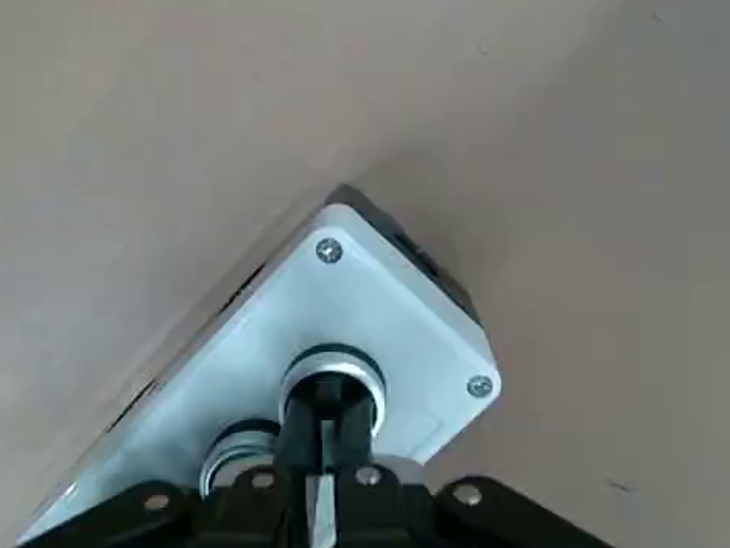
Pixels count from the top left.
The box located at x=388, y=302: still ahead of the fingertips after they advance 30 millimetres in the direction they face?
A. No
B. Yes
A. No
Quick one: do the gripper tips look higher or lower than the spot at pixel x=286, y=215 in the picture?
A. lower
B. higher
A. lower
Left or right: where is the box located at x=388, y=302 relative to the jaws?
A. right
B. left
A. right
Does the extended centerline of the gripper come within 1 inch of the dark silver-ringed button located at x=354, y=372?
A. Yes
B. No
A. Yes
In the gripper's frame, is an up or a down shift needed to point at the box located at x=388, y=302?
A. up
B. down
A. up
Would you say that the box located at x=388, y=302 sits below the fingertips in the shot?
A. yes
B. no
B. no
